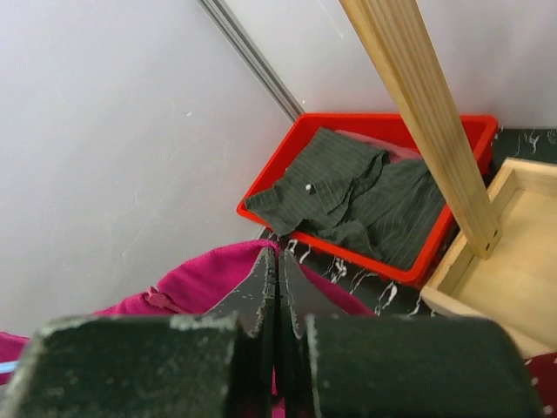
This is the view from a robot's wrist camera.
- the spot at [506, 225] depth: 480 millimetres
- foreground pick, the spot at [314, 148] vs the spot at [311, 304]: the spot at [311, 304]
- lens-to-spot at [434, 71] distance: 277 millimetres
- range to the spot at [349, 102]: 723 millimetres
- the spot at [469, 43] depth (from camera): 473 millimetres
